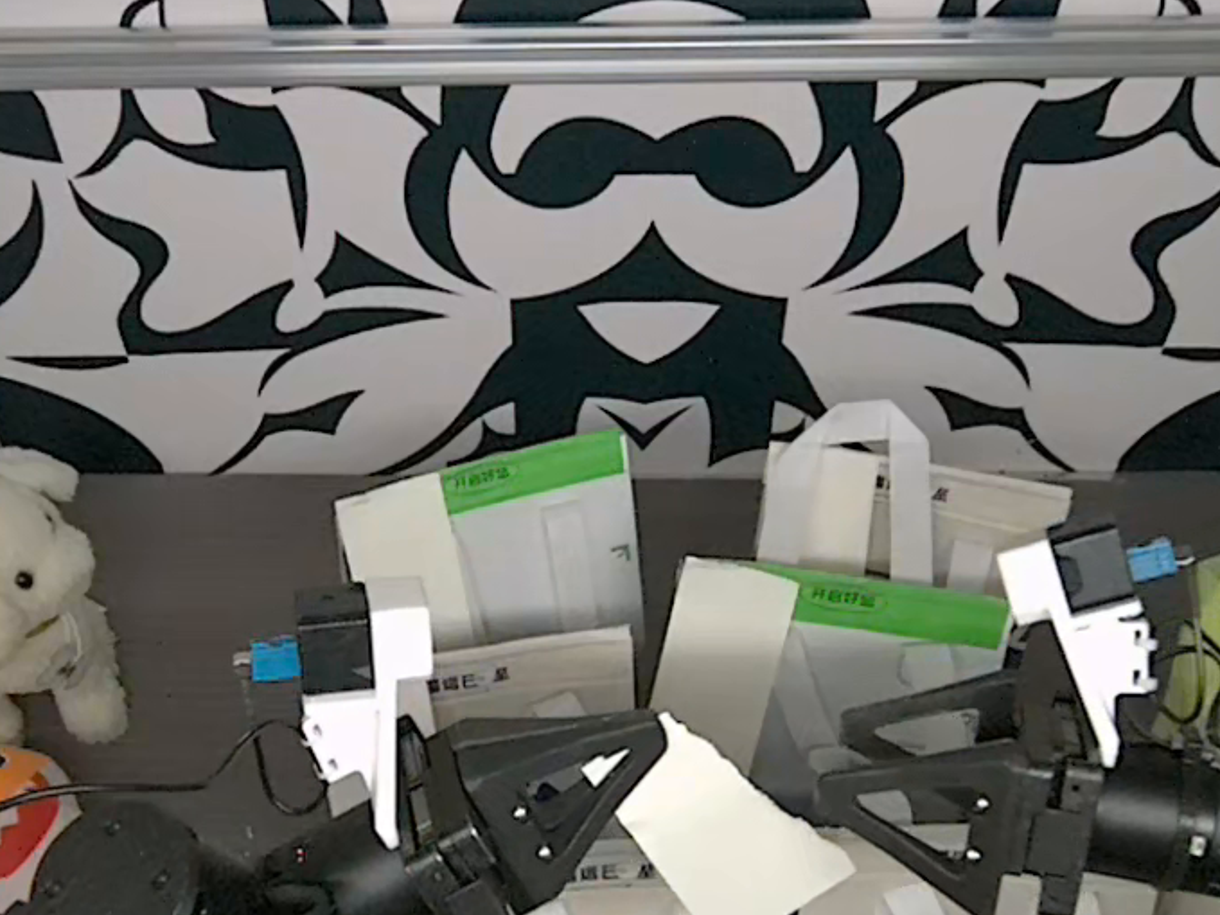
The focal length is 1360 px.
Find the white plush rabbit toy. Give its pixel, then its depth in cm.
(11, 568), 92.8 cm
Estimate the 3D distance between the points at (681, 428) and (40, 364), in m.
0.574
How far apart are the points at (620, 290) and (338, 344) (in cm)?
25.1
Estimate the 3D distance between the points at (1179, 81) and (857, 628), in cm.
51.9
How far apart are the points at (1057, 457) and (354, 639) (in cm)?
98.1
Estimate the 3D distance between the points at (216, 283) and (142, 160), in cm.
12.2
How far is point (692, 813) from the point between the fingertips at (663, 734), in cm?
3.5
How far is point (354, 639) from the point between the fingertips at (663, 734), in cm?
12.9
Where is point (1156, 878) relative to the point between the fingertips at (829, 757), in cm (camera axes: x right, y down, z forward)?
11.8, 4.2, -4.4
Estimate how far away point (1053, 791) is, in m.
0.512
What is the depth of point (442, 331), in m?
1.166
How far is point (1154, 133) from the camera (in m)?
1.039
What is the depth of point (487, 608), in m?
0.930
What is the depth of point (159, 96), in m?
1.002
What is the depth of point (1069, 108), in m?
1.021
